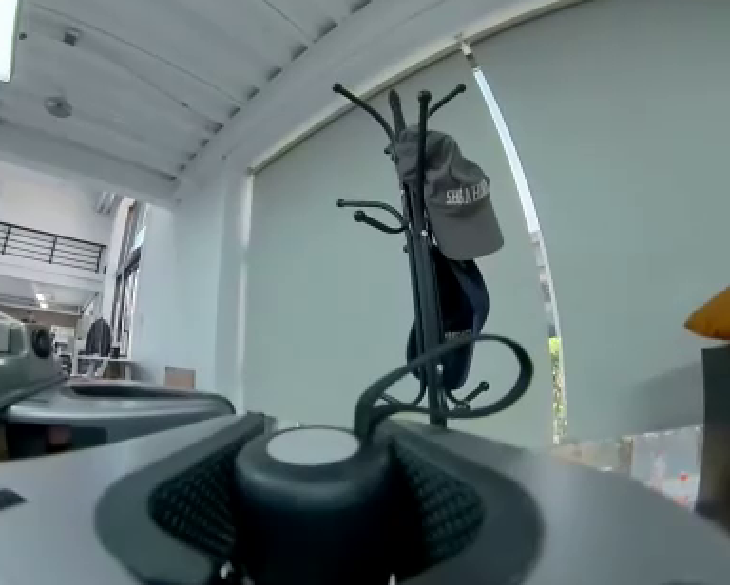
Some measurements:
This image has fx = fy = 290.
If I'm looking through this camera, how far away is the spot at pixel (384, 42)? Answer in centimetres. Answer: Close to 121.2 centimetres.
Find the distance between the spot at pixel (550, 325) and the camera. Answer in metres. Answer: 0.900 metres from the camera.
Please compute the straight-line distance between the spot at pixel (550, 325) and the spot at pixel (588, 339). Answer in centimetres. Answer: About 13.1 centimetres.
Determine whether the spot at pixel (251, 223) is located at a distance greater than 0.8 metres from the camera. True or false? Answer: True
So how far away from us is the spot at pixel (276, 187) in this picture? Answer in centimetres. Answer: The depth is 181.4 centimetres.
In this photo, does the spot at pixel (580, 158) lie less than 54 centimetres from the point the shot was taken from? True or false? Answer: False
